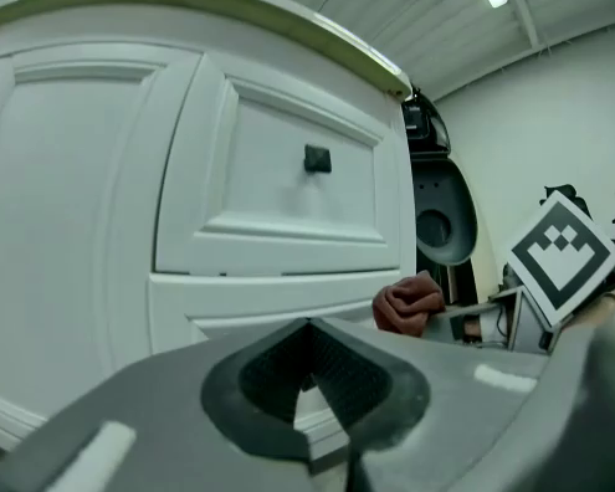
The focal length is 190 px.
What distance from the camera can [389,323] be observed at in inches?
6.63

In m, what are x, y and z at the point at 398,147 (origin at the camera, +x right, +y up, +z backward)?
(0.157, 0.166, -0.275)

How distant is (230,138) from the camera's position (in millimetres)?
153

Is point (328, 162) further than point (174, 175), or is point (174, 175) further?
point (328, 162)

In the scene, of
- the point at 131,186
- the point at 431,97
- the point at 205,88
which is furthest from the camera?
the point at 431,97

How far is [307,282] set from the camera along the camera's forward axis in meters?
0.19

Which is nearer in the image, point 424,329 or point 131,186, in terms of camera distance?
point 131,186

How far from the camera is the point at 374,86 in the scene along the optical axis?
0.26m

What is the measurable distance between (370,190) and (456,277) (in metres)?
1.72

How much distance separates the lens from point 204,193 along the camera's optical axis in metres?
0.14

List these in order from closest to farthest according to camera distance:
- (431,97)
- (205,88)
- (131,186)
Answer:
(131,186) → (205,88) → (431,97)

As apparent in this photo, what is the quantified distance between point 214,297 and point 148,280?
0.181 feet

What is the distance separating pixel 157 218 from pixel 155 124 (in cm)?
8.5

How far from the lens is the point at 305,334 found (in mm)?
105

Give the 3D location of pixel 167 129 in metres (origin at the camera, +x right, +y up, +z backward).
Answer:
(-0.124, 0.099, -0.121)

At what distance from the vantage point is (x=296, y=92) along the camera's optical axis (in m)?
0.18

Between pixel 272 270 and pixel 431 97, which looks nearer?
pixel 272 270

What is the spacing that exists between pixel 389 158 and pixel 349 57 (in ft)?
0.59

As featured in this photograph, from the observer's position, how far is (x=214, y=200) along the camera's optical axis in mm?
148

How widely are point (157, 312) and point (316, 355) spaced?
124mm

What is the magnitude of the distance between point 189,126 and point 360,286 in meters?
0.25

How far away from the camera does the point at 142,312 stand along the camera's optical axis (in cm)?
11.8

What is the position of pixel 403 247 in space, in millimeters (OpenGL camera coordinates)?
(148, -5, -273)
